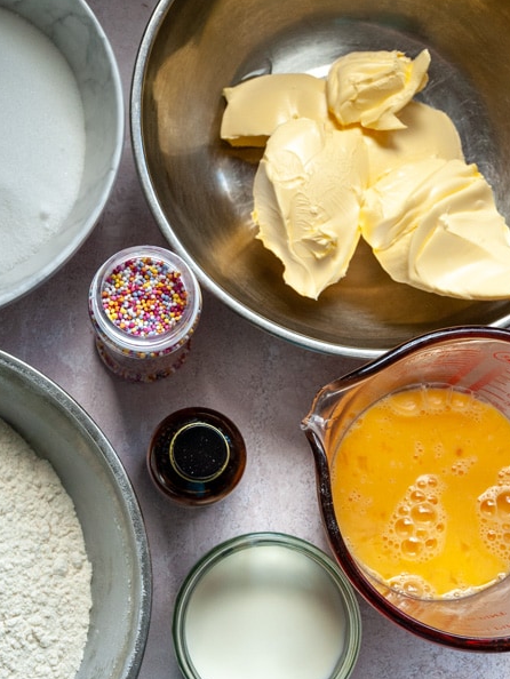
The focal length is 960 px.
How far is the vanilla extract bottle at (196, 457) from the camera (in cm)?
39.6
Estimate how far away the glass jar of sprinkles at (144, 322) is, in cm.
38.5
